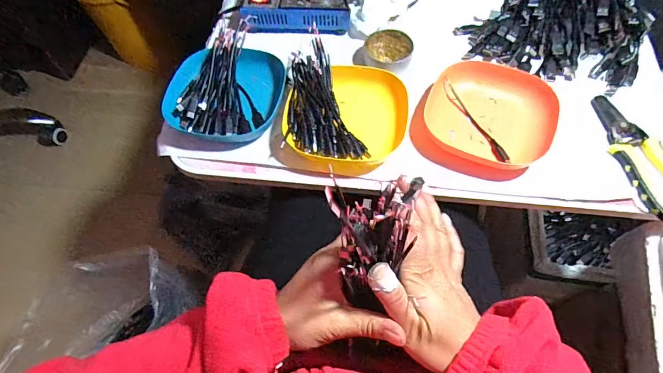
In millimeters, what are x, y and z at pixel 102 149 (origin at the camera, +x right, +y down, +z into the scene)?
(-798, -127, 1345)

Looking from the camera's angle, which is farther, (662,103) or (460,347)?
(662,103)

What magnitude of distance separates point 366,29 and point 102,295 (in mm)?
623

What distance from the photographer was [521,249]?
2.371ft

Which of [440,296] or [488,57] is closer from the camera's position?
[440,296]

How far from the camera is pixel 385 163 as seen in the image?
1.437 ft

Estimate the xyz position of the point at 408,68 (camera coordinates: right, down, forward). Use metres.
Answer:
(0.101, -0.156, 0.510)

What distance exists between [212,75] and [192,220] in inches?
18.89

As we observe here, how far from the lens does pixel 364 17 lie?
540mm

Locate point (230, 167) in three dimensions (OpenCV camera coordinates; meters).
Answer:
(-0.116, -0.022, 0.445)

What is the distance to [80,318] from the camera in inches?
25.20

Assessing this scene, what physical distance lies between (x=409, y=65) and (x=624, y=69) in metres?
0.254

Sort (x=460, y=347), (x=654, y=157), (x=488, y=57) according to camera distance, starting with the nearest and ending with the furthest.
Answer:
(x=460, y=347), (x=654, y=157), (x=488, y=57)

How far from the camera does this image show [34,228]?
3.972 ft

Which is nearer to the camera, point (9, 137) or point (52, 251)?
point (9, 137)

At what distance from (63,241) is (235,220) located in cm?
78.1

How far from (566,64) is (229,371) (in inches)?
20.08

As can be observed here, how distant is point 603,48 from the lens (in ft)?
1.594

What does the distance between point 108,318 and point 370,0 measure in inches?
27.52

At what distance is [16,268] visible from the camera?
1.163 m

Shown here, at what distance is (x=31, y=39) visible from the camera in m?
1.170

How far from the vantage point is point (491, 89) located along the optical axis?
45.9 centimetres

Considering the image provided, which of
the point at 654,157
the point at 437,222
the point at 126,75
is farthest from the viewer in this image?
the point at 126,75
